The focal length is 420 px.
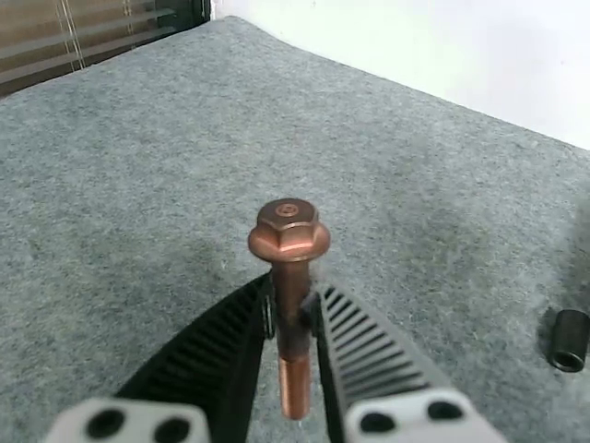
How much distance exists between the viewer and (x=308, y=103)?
0.42m

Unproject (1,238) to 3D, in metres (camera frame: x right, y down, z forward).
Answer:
(-0.195, 0.011, 0.277)

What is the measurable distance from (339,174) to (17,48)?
1.162 feet

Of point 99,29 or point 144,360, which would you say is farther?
point 99,29

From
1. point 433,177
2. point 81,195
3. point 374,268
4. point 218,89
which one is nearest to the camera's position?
point 374,268

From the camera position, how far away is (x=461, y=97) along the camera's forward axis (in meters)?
0.44

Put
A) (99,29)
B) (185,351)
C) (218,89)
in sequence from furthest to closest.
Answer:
(99,29), (218,89), (185,351)

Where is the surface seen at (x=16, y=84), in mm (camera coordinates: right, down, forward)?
(-287, -142, 428)

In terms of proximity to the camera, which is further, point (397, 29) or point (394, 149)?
point (397, 29)

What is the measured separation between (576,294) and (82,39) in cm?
53.0

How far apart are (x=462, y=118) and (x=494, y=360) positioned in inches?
10.48

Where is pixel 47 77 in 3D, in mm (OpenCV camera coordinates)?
(-267, -156, 450)

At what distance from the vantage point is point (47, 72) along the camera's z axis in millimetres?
448

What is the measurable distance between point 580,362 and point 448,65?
0.31 meters

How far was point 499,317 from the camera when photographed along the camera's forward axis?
0.26 metres

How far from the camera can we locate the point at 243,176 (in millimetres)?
336

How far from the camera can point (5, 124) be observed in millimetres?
363

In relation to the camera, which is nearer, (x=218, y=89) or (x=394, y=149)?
(x=394, y=149)

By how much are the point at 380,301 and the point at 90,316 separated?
0.564 feet

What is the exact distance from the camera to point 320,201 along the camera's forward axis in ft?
1.05

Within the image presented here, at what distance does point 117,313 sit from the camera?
0.24 m

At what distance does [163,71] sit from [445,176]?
12.13 inches

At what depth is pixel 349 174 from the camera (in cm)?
34.6
